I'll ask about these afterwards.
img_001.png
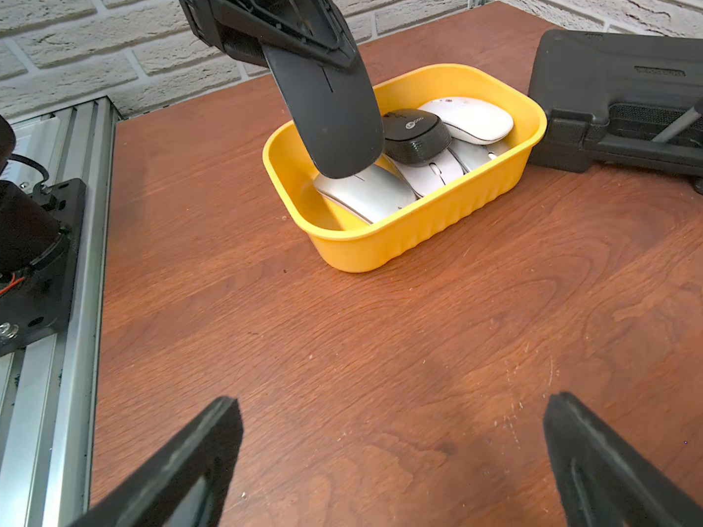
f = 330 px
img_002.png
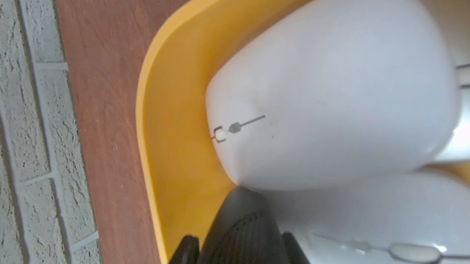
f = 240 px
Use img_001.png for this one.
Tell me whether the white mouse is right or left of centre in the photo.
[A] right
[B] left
A
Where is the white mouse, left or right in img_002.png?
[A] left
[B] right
B
